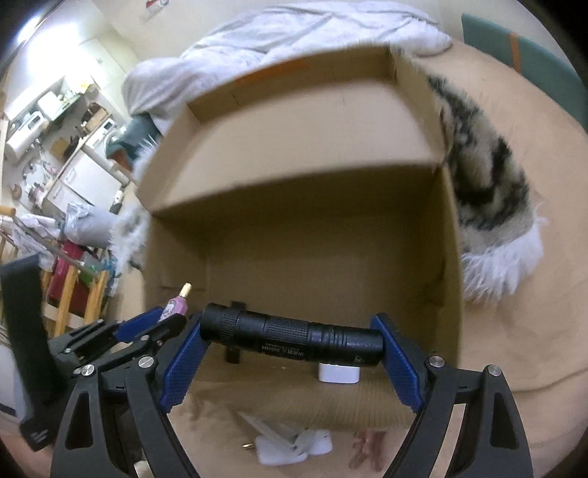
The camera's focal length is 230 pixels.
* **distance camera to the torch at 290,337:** 0.092 m
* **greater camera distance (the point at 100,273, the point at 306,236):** The point at 100,273
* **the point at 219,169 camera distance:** 0.190 m
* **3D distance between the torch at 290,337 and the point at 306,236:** 0.169 m
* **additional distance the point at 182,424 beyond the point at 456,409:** 0.086 m
